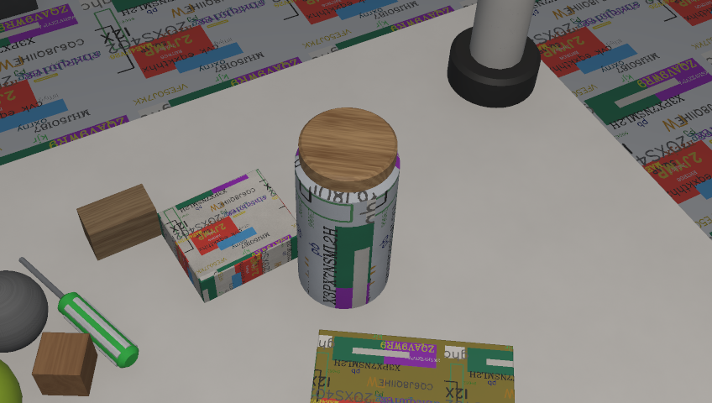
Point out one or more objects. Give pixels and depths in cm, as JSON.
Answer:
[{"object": "block", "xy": [65, 363], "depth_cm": 61.1}, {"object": "jar", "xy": [345, 206], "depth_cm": 57.9}]

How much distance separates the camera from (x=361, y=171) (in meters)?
0.566

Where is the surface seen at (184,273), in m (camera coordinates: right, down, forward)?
(-0.130, 0.055, 0.697)

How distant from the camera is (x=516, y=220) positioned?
738mm

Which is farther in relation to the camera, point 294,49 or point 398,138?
point 294,49

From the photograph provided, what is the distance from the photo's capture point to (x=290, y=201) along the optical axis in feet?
2.437

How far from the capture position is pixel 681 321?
2.242 ft

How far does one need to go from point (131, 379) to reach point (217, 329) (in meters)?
0.070

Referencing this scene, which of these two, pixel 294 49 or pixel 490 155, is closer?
pixel 490 155

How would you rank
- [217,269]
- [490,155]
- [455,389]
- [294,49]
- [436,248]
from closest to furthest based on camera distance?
[455,389]
[217,269]
[436,248]
[490,155]
[294,49]

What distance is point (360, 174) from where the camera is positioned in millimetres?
565

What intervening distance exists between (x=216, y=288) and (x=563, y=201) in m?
0.291

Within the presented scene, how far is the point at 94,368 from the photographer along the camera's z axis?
0.642 meters

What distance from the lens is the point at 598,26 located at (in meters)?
2.080

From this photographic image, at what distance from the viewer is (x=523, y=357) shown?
66.1 centimetres

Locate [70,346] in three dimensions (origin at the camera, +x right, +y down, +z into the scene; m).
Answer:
(-0.193, 0.098, 0.619)

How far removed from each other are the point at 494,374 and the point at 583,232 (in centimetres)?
20.4

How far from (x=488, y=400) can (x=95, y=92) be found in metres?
1.518
